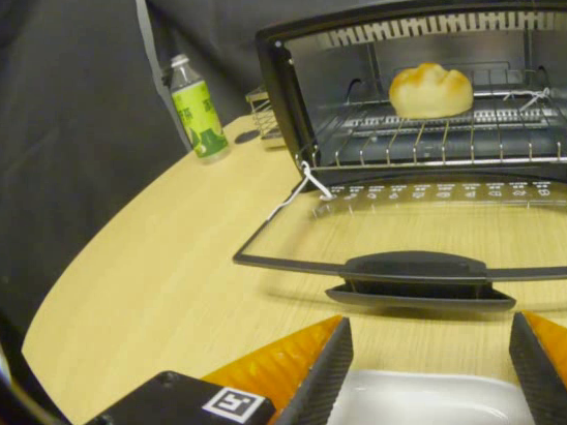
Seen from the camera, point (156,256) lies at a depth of 35.7 cm.
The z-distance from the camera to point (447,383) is 13.5 cm.
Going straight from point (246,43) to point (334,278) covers 64.9 cm.
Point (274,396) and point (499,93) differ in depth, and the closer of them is point (274,396).
